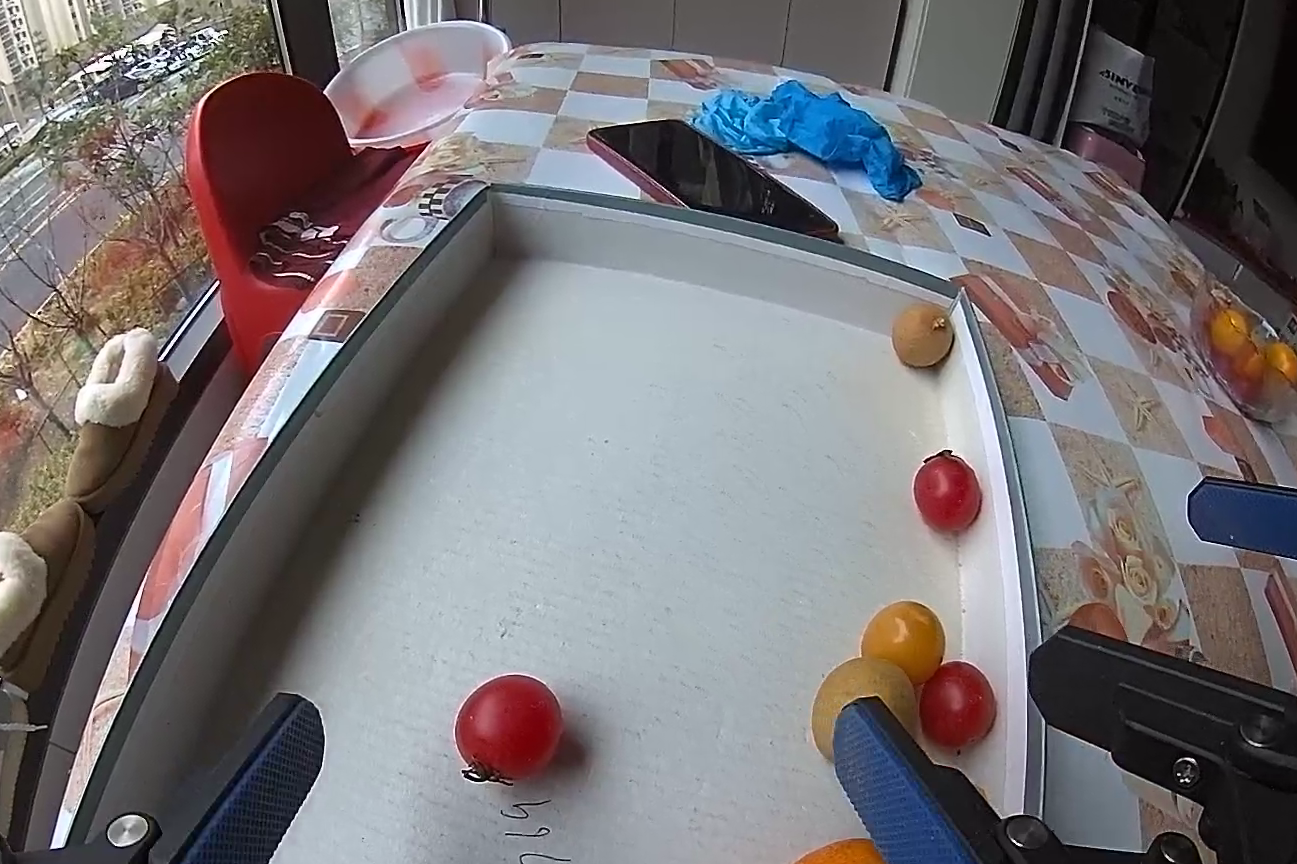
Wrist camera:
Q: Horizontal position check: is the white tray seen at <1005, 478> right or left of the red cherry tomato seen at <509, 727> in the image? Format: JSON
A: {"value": "right"}
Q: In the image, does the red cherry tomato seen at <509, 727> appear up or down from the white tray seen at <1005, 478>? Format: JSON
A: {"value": "down"}
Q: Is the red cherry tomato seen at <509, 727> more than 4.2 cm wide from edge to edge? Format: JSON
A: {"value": false}
